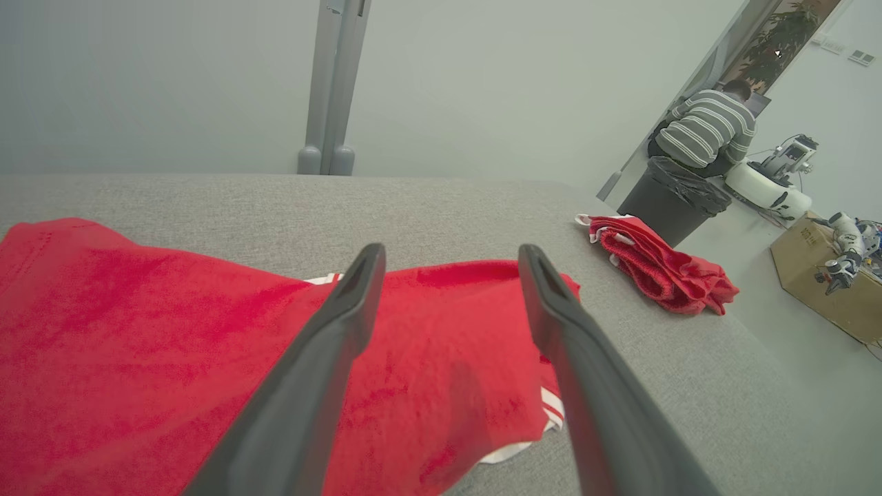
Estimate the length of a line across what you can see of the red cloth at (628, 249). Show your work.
Real size ≈ 20.2 cm
Edges: (576, 219), (723, 305)
Size in pixels = sqrt((723 - 576)^2 + (305 - 219)^2) = 170 px
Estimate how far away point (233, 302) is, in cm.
18.7
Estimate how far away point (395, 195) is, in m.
0.37
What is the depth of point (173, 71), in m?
0.44
